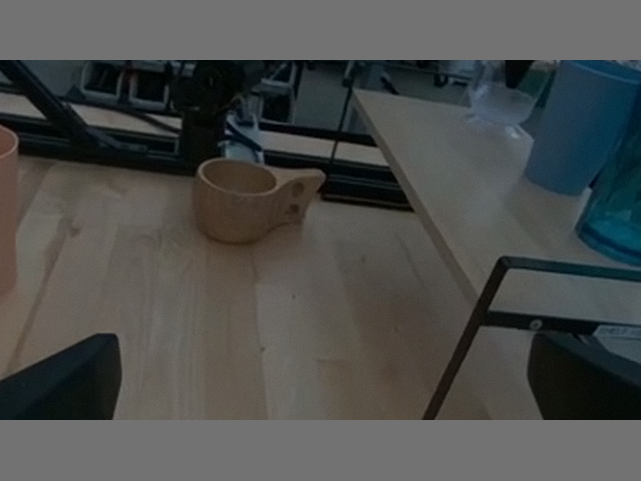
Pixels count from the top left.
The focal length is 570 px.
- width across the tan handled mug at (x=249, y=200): 8.9 centimeters
